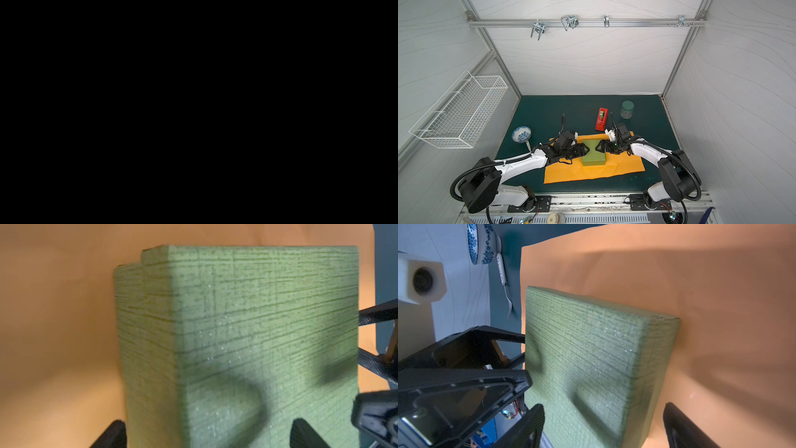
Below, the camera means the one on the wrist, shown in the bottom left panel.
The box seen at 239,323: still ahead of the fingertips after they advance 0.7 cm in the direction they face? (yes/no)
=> Yes.
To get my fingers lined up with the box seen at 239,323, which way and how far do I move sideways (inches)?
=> right 0.5
